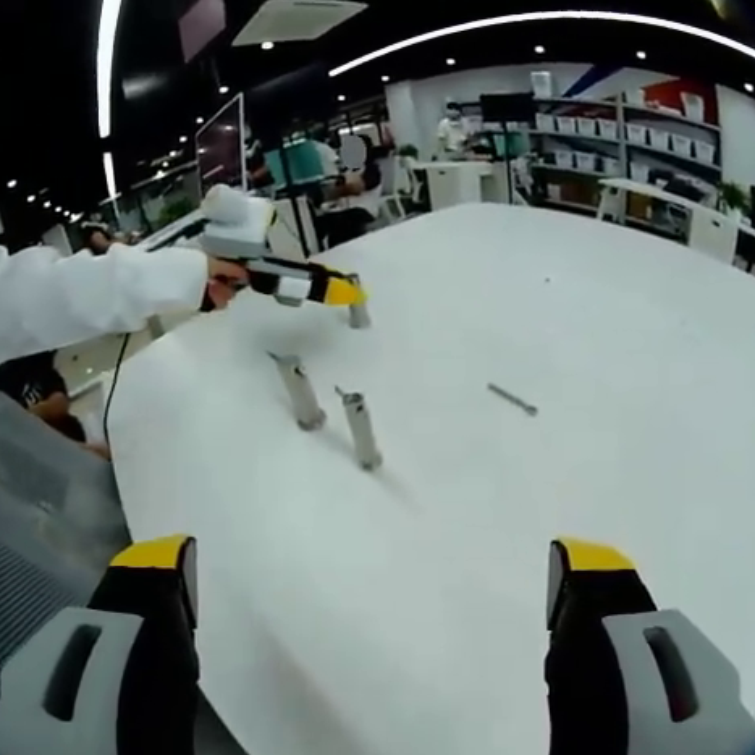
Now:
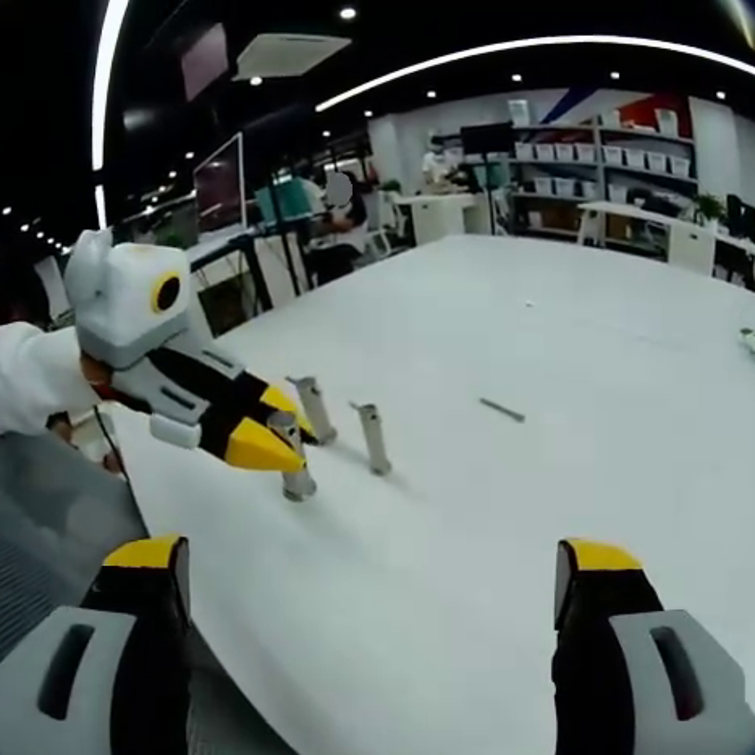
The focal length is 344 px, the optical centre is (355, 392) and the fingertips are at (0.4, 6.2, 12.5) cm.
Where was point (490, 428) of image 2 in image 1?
[495, 420]
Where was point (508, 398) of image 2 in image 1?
[517, 386]
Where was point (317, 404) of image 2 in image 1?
[302, 386]
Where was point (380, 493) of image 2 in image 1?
[369, 489]
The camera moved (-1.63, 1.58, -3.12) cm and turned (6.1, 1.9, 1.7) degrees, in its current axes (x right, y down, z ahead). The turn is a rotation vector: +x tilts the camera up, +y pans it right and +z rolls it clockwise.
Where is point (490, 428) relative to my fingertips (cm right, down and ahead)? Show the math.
Match in image 1: (495, 420)
Lens distortion: small
With the camera's turn undone = (495, 420) rotated by (-6.1, -1.9, -1.7) degrees = (485, 453)
Shift in y = 453 - 428 = 25 px
Pixels from centre = 453 - 392 = 61 px
Depth = (focal length * move down - pixels from centre * move ahead) / shift = (344 * 1.58 - 61 * (-3.12)) / 25 = (543.52 - (-190.32)) / 25 = 733.84 / 25 = 29.4 cm
Right of the camera ~ 12.2 cm
Down from the camera ~ 3.3 cm
From the fingertips = (right, down, depth) - fingertips = (12.2, 3.3, 29.4) - (0.4, 6.2, 12.5) = (11.8, -2.9, 16.9) cm
Would closing now pinch that exact spot? no
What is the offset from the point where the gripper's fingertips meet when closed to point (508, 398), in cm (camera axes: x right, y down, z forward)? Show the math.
Match in image 1: (517, 386)
Lens distortion: small
With the camera's turn undone = (517, 386) rotated by (-6.1, -1.9, -1.7) degrees = (504, 418)
Shift in y = 418 - 398 = 20 px
Pixels from centre = 418 - 392 = 26 px
Depth = (focal length * move down - pixels from centre * move ahead) / shift = (344 * 1.58 - 26 * (-3.12)) / 20 = (543.52 - (-81.12)) / 20 = 624.64 / 20 = 31.2 cm
Right of the camera ~ 14.9 cm
Down from the camera ~ 0.6 cm
From the fingertips = (right, down, depth) - fingertips = (14.9, 0.6, 31.2) - (0.4, 6.2, 12.5) = (14.5, -5.6, 18.7) cm
Would closing now pinch that exact spot? no
